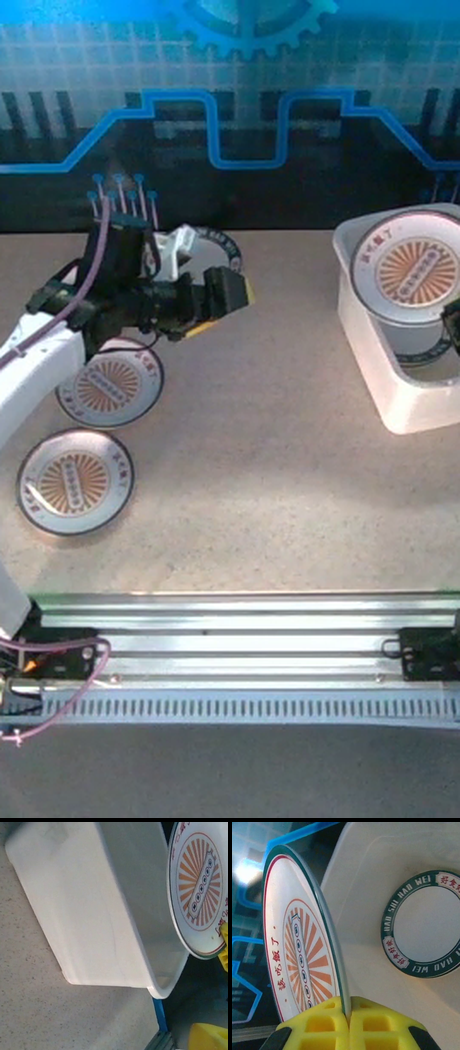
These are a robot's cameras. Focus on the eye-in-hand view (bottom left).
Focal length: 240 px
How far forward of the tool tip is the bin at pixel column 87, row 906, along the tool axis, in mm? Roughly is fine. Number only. 238
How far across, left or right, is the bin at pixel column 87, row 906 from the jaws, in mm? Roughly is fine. left: 5
